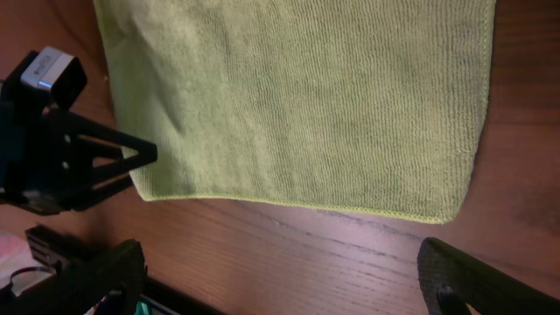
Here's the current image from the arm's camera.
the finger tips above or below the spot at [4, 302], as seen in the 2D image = above
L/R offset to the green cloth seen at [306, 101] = right by 0.02 m
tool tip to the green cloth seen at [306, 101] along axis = 0.12 m
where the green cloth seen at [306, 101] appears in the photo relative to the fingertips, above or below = above
